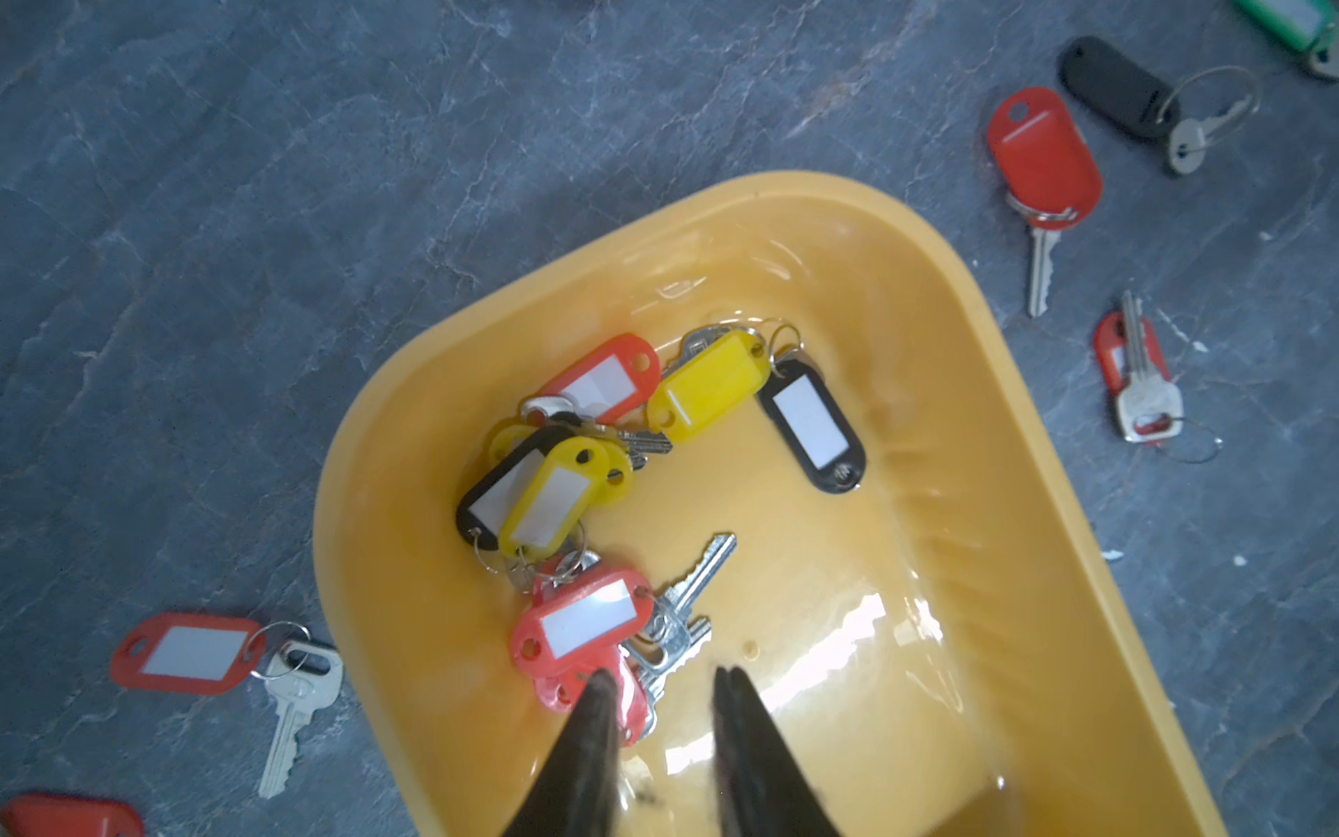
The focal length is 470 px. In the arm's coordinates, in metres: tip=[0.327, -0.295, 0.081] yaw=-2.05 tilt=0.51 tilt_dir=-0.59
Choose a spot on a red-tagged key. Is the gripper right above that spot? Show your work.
Red-tagged key: pixel (611, 381)
Going straight down, the gripper lands at: (654, 588)
Offset right in the picture: about -0.014 m
Offset up in the picture: about 0.066 m
Picture right, in the arm's axes = (cos(yaw), sin(yaw)) = (cos(-2.05), sin(-2.05)) = (-0.461, -0.887)
Picture up, in the arm's axes = (-sin(yaw), cos(yaw)) = (0.887, -0.461)
Move = offset right * picture right + offset up * picture up = -0.014 * (-0.461, -0.887) + 0.066 * (0.887, -0.461) = (0.065, -0.018) m
Goal = tip + move = (0.327, -0.295) + (0.065, -0.018) = (0.392, -0.313) m
Length of the move = sqrt(0.065^2 + (-0.018)^2) = 0.067 m
Lined up (within 0.02 m)? 0.067 >= 0.02, so no
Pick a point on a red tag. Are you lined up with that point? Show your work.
Red tag: pixel (183, 652)
Going straight down, the gripper lands at: (654, 588)
Offset right in the picture: about -0.158 m
Offset up in the picture: about -0.018 m
Picture right, in the arm's axes = (cos(yaw), sin(yaw)) = (cos(-2.05), sin(-2.05)) = (-0.461, -0.887)
Picture up, in the arm's axes = (-sin(yaw), cos(yaw)) = (0.887, -0.461)
Move = offset right * picture right + offset up * picture up = -0.158 * (-0.461, -0.887) + (-0.018) * (0.887, -0.461) = (0.057, 0.148) m
Goal = tip + move = (0.327, -0.295) + (0.057, 0.148) = (0.384, -0.147) m
Length of the move = sqrt(0.057^2 + 0.148^2) = 0.159 m
Lined up (within 0.02 m)? 0.159 >= 0.02, so no
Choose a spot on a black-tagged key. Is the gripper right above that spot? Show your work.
Black-tagged key: pixel (1118, 88)
Going straight down, the gripper lands at: (654, 588)
Offset right in the picture: about 0.179 m
Offset up in the picture: about 0.172 m
Picture right, in the arm's axes = (cos(yaw), sin(yaw)) = (cos(-2.05), sin(-2.05)) = (-0.461, -0.887)
Picture up, in the arm's axes = (-sin(yaw), cos(yaw)) = (0.887, -0.461)
Move = offset right * picture right + offset up * picture up = 0.179 * (-0.461, -0.887) + 0.172 * (0.887, -0.461) = (0.070, -0.238) m
Goal = tip + move = (0.327, -0.295) + (0.070, -0.238) = (0.397, -0.533) m
Length of the move = sqrt(0.070^2 + (-0.238)^2) = 0.248 m
Lined up (within 0.02 m)? 0.248 >= 0.02, so no
